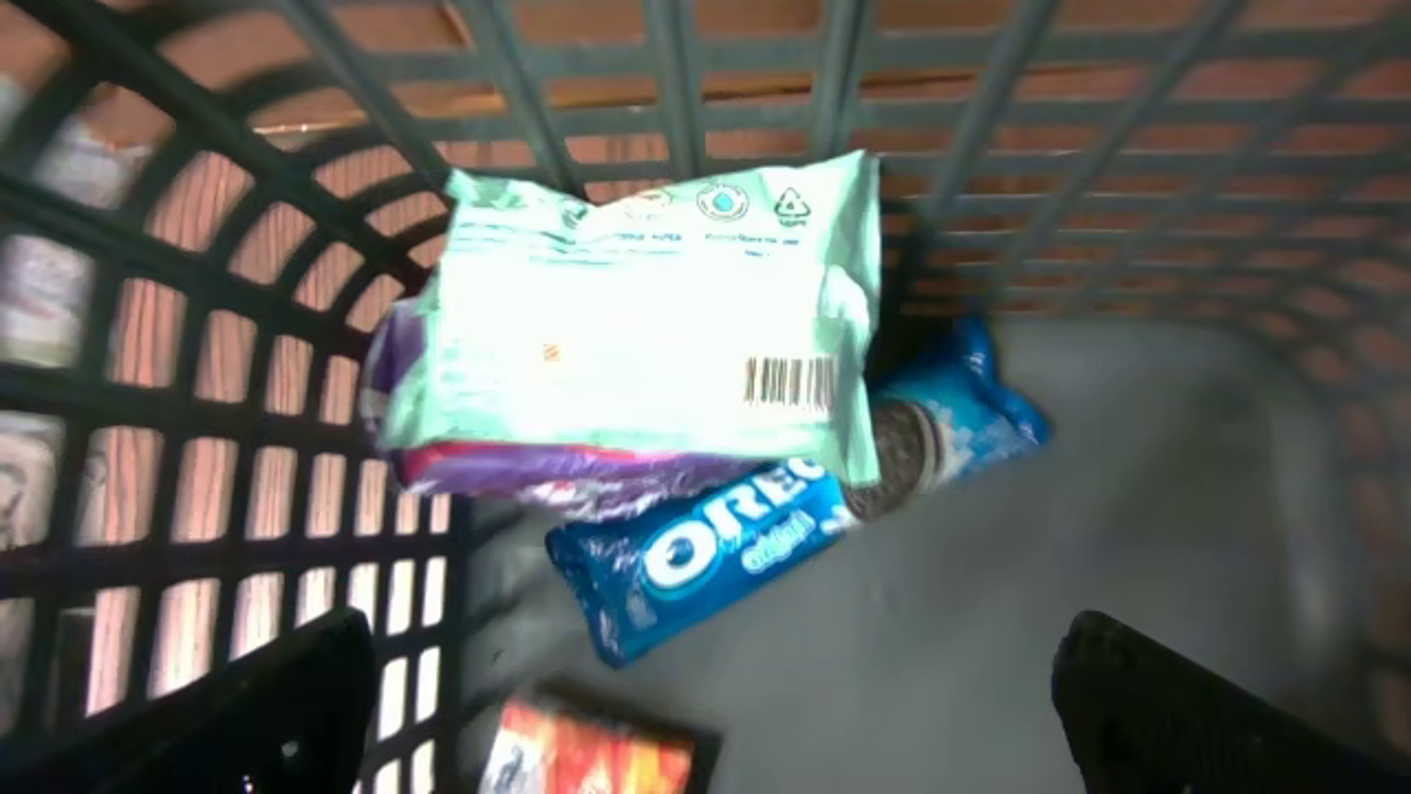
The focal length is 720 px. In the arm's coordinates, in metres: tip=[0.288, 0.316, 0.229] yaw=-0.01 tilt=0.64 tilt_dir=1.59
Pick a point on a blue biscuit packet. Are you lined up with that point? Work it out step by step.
Blue biscuit packet: pixel (658, 570)
Going straight down, the gripper lands at: (719, 575)
Error right in the image ≈ -0.024 m
Error up in the image ≈ 0.002 m
Image right, in the arm's axes = (cos(yaw), sin(yaw)) = (cos(-0.01), sin(-0.01)) = (1.000, -0.010)
Image up, in the arm's axes = (-sin(yaw), cos(yaw)) = (0.010, 1.000)
Move = error right * image right + error up * image up = -0.024 * (1.000, -0.010) + 0.002 * (0.010, 1.000) = (-0.024, 0.002) m
Target = tip + move = (0.288, 0.316) + (-0.024, 0.002) = (0.264, 0.318) m
Distance to move = sqrt((-0.024)^2 + 0.002^2) = 0.024 m
Lined up (within 0.02 m)? 0.024 >= 0.02, so no
